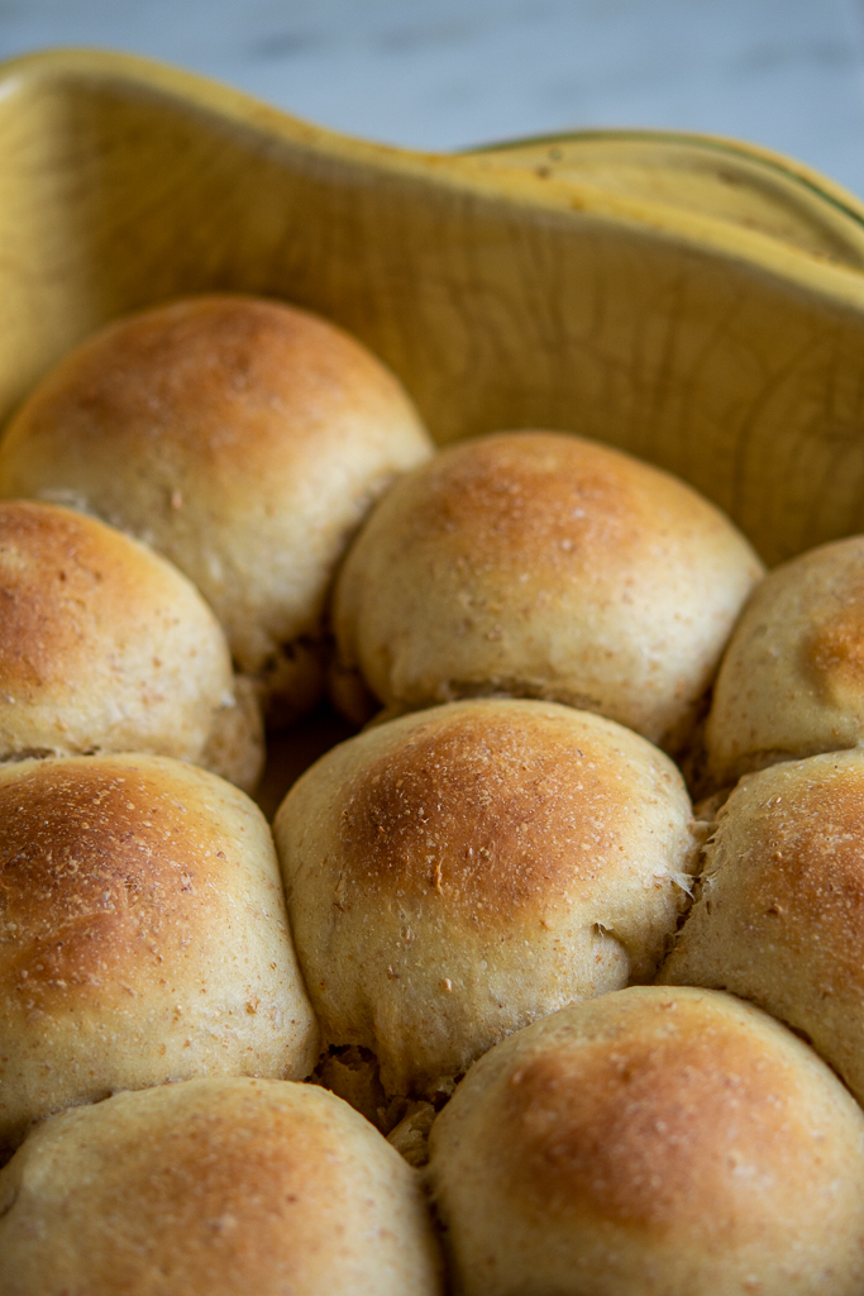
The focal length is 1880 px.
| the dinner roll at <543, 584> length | 6 cm |
